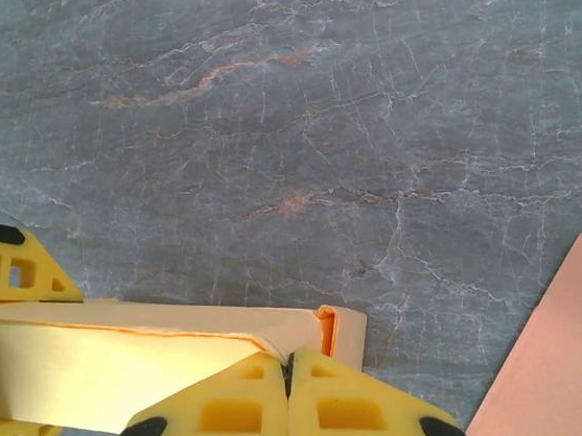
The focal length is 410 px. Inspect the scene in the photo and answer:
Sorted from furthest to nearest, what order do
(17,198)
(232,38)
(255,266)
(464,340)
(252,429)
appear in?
(17,198)
(232,38)
(255,266)
(464,340)
(252,429)

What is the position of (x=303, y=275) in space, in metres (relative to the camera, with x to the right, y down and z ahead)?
(0.007, 0.033, 0.230)

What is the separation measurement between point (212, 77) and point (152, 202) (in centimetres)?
9.6

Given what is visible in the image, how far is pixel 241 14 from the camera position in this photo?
0.289 m

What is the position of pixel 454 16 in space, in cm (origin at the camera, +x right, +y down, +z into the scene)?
(9.8, -12.1, 24.3)

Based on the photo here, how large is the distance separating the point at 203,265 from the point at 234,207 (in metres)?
0.041

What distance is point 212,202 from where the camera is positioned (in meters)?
0.258

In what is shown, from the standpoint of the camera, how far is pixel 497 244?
20.5cm

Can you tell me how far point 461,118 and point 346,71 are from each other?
76 millimetres

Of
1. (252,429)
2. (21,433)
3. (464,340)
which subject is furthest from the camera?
(464,340)

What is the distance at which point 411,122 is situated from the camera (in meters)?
0.234

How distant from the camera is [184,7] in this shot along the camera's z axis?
307 millimetres

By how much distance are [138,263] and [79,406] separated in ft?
0.468

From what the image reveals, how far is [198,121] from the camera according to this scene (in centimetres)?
27.7

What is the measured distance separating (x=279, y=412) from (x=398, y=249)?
16.5 cm

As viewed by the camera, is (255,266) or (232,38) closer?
(255,266)

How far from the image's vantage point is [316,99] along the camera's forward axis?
0.837 feet

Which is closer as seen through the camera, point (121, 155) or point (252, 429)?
point (252, 429)

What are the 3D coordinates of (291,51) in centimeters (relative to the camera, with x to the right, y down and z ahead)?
(0.0, -11.0, 27.0)

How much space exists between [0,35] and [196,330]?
0.393 m

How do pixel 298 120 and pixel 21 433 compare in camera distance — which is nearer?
pixel 21 433

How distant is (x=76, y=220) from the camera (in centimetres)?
28.6

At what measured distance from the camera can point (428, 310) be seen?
0.207m
